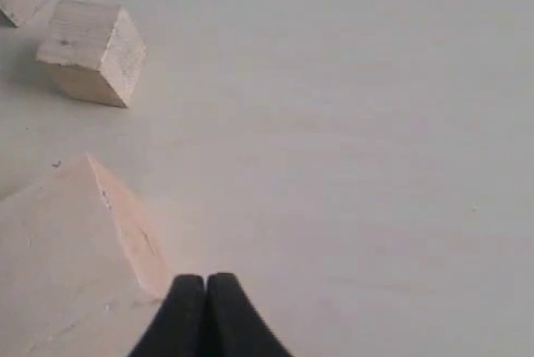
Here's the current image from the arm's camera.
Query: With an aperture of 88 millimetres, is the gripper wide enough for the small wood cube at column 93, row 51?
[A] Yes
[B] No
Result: A
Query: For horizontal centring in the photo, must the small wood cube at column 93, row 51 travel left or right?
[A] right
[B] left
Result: A
